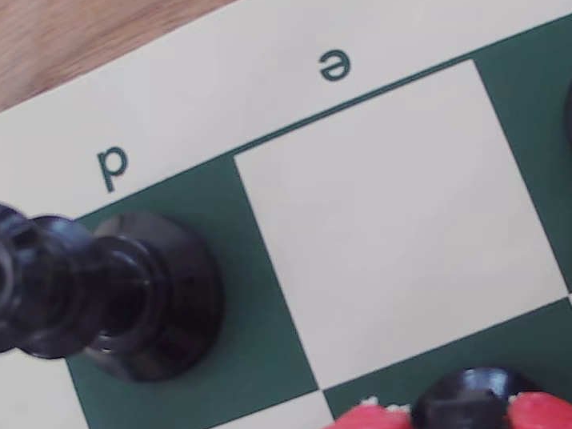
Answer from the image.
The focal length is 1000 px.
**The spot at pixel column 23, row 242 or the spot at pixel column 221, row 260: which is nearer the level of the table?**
The spot at pixel column 221, row 260

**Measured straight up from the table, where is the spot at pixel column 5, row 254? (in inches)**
Around 2.0 inches

